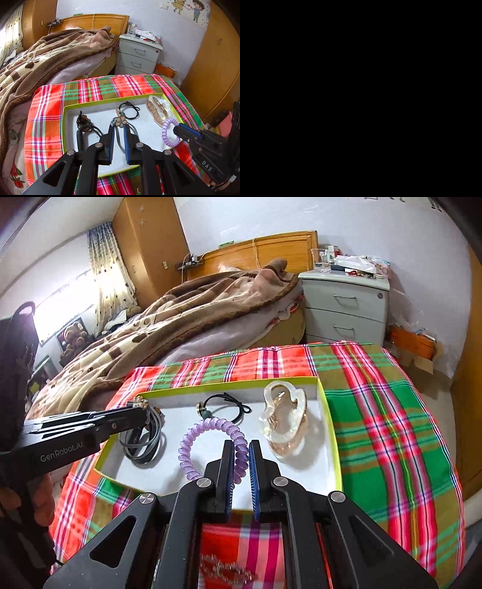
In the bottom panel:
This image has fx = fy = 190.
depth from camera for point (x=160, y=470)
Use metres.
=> The depth is 0.195 m.
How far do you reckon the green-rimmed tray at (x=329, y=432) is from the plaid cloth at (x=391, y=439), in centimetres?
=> About 8.4 cm, straight-line.
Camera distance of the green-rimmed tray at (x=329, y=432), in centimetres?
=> Roughly 15.9 cm from the viewpoint.
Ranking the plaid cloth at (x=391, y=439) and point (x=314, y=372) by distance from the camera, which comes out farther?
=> Point (x=314, y=372) is further away.
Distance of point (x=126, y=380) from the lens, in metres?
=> It's roughly 0.401 m from the lens.
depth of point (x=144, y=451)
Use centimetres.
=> Approximately 22.2 cm.
